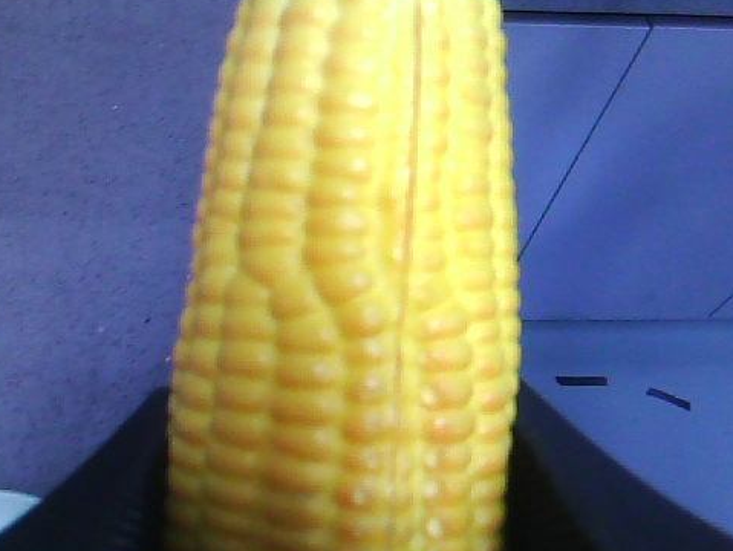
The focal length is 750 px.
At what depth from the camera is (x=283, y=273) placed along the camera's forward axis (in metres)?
0.084

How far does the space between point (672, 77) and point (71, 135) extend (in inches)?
27.43

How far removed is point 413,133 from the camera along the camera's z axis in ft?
0.283

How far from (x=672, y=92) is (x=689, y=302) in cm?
66.6

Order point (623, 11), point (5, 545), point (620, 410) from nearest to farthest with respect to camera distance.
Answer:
1. point (5, 545)
2. point (623, 11)
3. point (620, 410)

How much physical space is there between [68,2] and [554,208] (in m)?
0.786

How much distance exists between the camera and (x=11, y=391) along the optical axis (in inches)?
19.13

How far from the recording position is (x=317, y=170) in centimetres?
8.4

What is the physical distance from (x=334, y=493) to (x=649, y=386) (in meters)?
1.590

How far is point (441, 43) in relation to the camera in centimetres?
9.0

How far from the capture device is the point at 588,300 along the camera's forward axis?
1.442 m

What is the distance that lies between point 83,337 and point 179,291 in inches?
3.60

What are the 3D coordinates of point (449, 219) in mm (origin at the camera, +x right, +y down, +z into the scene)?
(10, -7, 89)

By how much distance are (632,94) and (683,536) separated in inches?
36.83

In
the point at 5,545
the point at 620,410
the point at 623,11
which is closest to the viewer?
the point at 5,545

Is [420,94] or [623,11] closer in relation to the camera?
[420,94]

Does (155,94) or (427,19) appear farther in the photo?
(155,94)

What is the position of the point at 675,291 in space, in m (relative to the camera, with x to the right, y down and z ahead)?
(0.574, 0.029, 1.447)

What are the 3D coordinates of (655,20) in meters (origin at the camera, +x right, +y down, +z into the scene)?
(0.319, -0.283, 0.845)

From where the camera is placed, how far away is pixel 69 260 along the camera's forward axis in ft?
1.782

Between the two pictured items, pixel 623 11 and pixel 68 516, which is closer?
pixel 68 516

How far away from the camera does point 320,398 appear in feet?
0.274

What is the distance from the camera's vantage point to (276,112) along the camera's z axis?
0.281 feet
